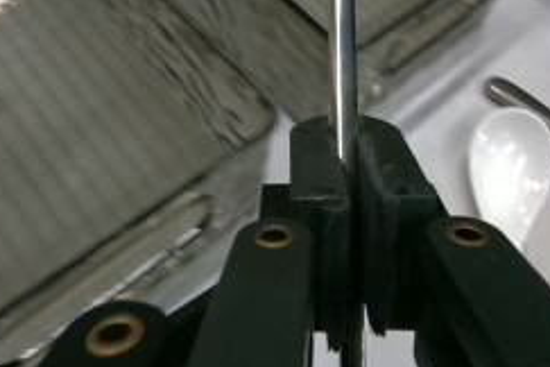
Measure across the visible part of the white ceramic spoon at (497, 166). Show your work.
Real span ≈ 4.5 cm
Edge pixels: (469, 153), (548, 191)
Span in the image = sqrt((548 - 469)^2 + (191 - 153)^2) = 88 px
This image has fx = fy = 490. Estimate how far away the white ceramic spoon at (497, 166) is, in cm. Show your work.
Distance = focal length * real span / span in the image = 490 * 4.5 / 88 = 25.1 cm
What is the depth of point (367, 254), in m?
0.084
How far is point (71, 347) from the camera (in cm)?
5.4
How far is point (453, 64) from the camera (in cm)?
29.3
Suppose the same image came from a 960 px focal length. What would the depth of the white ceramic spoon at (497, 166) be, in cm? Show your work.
Distance = focal length * real span / span in the image = 960 * 4.5 / 88 = 49.1 cm
